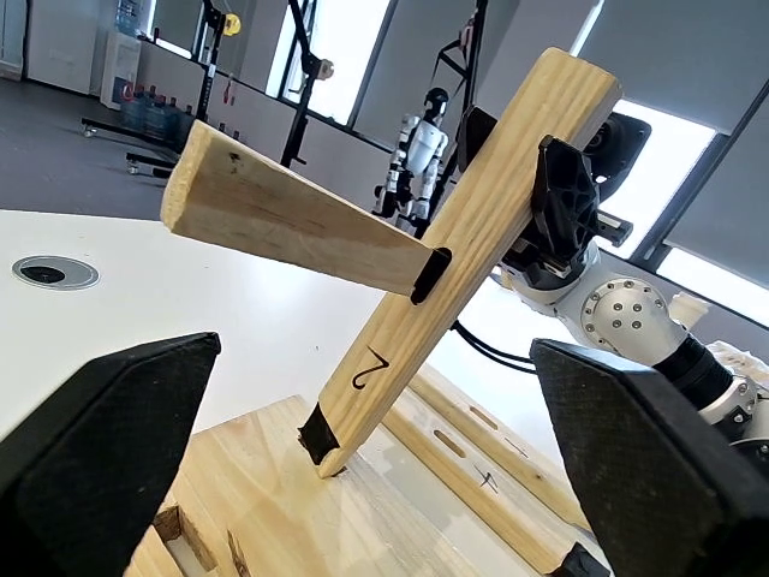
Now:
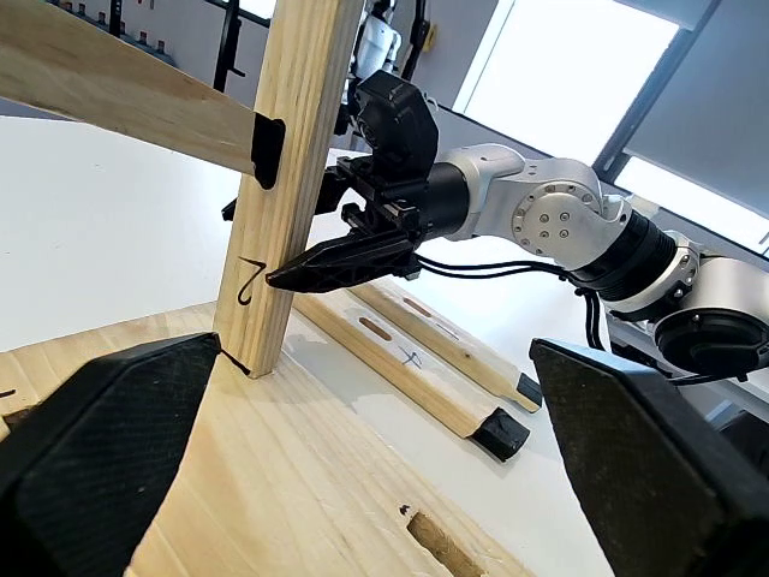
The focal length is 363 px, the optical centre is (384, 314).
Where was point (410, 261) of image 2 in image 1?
moved
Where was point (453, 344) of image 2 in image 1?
[522, 462]
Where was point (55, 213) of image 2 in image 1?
[178, 316]
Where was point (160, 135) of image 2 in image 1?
moved
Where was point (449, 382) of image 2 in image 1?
[526, 510]
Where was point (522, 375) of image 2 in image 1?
hidden
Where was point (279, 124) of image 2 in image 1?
moved
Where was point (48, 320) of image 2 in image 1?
hidden
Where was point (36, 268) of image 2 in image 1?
hidden
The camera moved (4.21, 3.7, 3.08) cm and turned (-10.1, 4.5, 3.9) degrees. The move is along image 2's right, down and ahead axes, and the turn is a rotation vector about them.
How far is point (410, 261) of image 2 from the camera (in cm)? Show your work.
In image 1: it moved, so can't triangulate
Estimated depth ≈ 23.7 cm
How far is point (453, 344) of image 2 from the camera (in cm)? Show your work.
In image 1: (522, 462)
Lens distortion: small
Without the rotation = (522, 462) rotated by (10.1, -4.5, -3.9) degrees = (491, 381)
Disparity in x = 491 − 453 = 38 px
Pixels from centre = 491 − 384 = 107 px
Depth = (focal length × move right − pixels from centre × move ahead) / disparity = (363 × 4.21 − 107 × 3.08) / 38 = (1528.23 − 329.56) / 38 = 1198.67 / 38 = 31.5 cm
